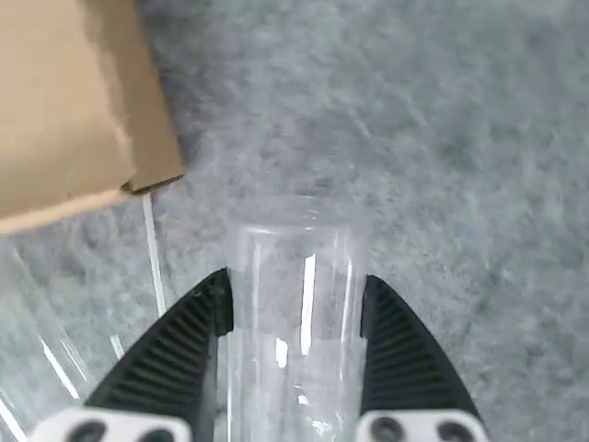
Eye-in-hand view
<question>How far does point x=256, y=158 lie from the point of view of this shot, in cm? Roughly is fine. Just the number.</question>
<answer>17</answer>
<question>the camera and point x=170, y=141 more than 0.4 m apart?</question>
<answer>No</answer>
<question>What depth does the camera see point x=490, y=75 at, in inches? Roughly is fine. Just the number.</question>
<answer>6</answer>
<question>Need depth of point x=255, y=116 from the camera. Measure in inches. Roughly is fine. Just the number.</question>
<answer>7</answer>
